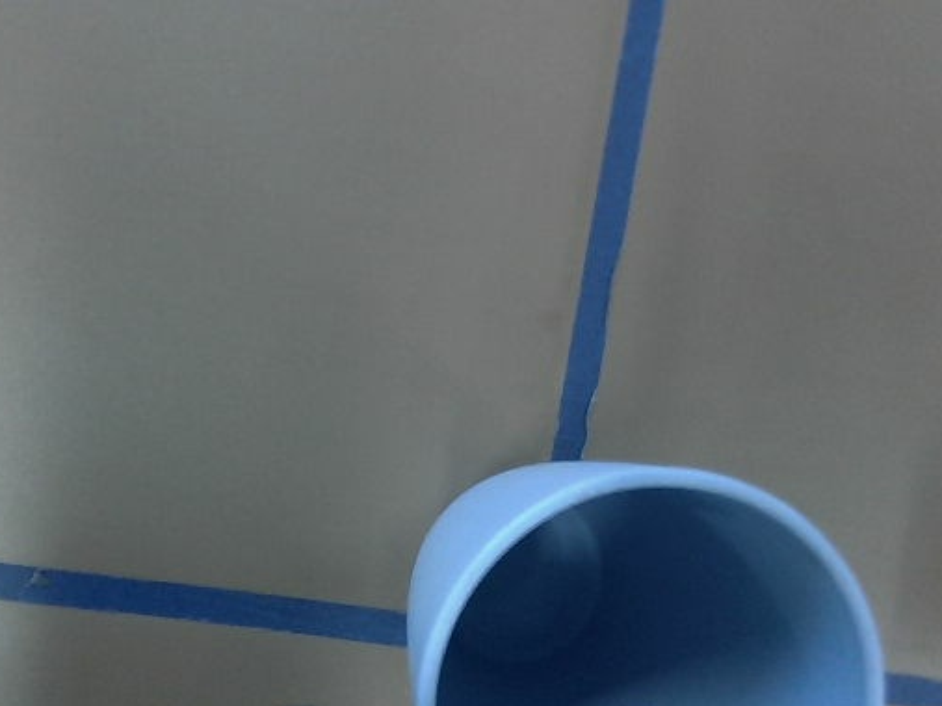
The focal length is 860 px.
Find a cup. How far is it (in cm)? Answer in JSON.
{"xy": [586, 589], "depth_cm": 24.6}
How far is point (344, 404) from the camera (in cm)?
23.8
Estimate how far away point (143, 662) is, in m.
0.238
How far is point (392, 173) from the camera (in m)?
0.235
